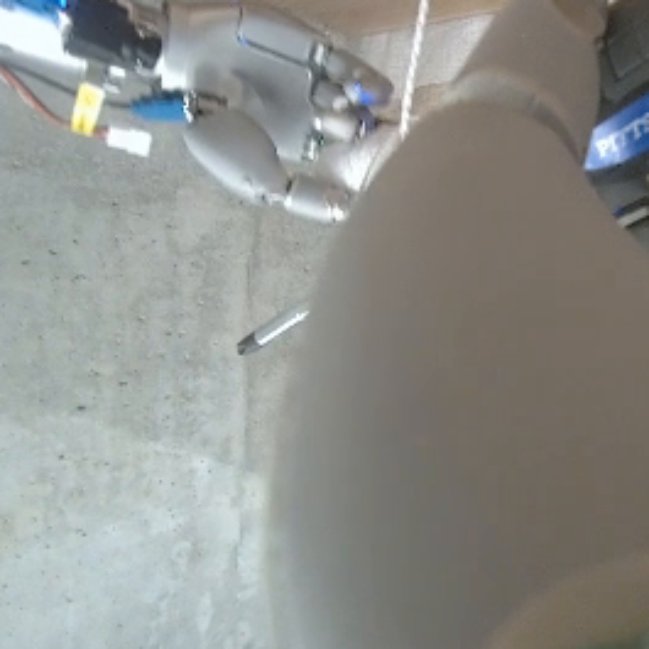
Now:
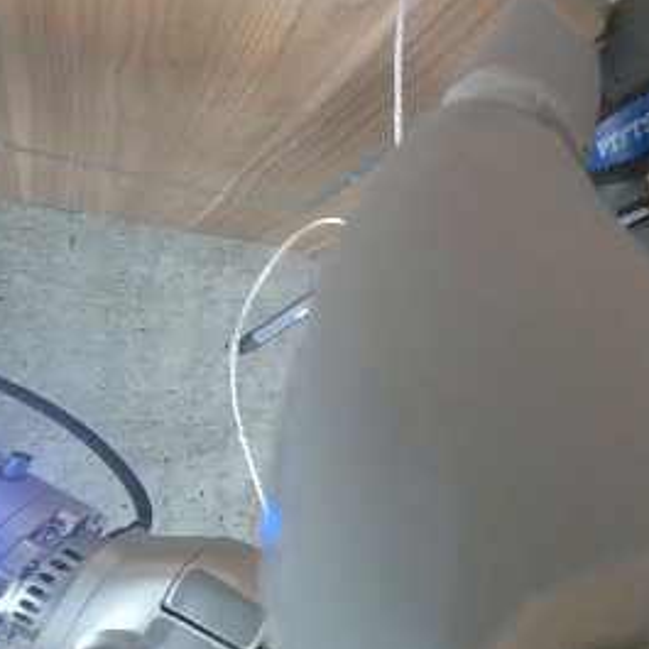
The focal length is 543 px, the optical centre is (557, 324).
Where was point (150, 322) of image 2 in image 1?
hidden
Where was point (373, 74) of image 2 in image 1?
out of view
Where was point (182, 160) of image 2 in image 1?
out of view
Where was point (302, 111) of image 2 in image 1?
out of view
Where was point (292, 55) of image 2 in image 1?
out of view
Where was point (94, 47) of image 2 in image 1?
out of view
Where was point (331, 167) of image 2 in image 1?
out of view
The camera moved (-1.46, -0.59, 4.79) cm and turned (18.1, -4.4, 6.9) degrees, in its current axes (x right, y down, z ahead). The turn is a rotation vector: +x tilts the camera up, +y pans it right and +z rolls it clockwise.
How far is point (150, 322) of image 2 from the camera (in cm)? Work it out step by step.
Match in image 1: hidden, so can't triangulate
Depth ≈ 77.2 cm
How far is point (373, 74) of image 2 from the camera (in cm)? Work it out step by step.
Match in image 1: out of view, so can't triangulate
Depth ≈ 39.2 cm
